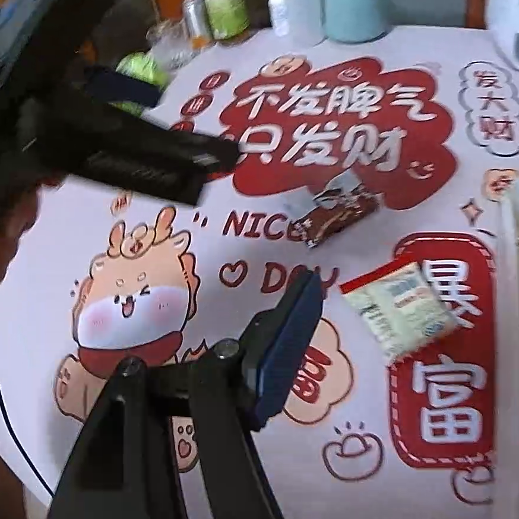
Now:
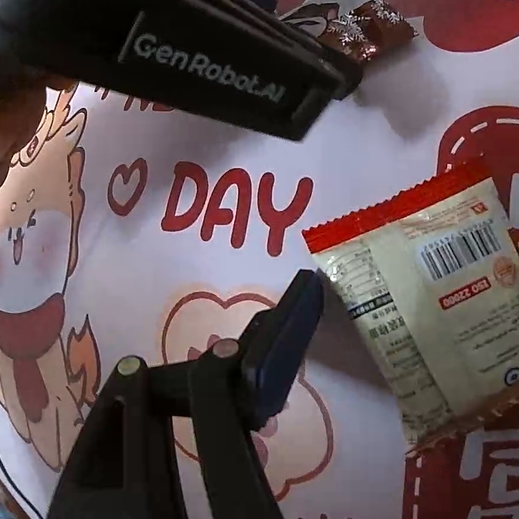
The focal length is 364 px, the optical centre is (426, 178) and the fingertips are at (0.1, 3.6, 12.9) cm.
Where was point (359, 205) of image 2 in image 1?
[360, 274]
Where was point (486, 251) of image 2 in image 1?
[413, 286]
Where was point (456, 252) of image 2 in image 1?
[401, 287]
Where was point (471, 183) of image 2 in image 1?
[406, 264]
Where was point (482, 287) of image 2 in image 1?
[413, 298]
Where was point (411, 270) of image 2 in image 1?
[384, 295]
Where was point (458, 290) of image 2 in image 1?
[403, 300]
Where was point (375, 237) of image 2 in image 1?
[369, 285]
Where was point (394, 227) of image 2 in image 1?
[376, 281]
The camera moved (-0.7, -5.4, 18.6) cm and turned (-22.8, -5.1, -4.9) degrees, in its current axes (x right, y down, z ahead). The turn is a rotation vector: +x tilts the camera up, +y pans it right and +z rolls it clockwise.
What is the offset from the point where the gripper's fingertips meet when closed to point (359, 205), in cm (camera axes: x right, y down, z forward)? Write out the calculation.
In image 1: (360, 274)
Lens distortion: too large to triangulate
Estimated depth: about 13.4 cm
Right of the camera = (x - centre x) * depth / focal length = (359 - 426) * 13.4 / 364 = -2.5 cm
Down from the camera = (y - centre y) * depth / focal length = (205 - 178) * 13.4 / 364 = 1.0 cm
Offset = (right, down, depth) - fingertips = (-2.5, 1.0, 13.4) - (0.1, 3.6, 12.9) = (-2.6, -2.6, 0.5) cm
If I closed now, would that point be between the fingertips? no
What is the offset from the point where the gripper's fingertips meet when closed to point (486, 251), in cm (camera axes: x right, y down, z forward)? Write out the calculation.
In image 1: (413, 286)
Lens distortion: small
With the camera's turn undone = (413, 286) rotated by (22.8, 5.1, 4.9) degrees = (443, 138)
Parallax in y = 138 - 251 = -113 px
Pixels from centre = 138 - 178 = -40 px
Depth = (focal length * move down - pixels from centre * move ahead) / parallax = (364 * (-5.4) - (-40) * 18.6) / (-113) = (-1965.6 - (-744)) / (-113) = -1221.6 / (-113) = 10.8 cm
Right of the camera = (x - centre x) * depth / focal length = (486 - 426) * 10.8 / 364 = 1.8 cm
Down from the camera = (y - centre y) * depth / focal length = (251 - 178) * 10.8 / 364 = 2.2 cm
Offset = (right, down, depth) - fingertips = (1.8, 2.2, 10.8) - (0.1, 3.6, 12.9) = (1.7, -1.4, -2.1) cm
If I closed now, would that point be between the fingertips? no
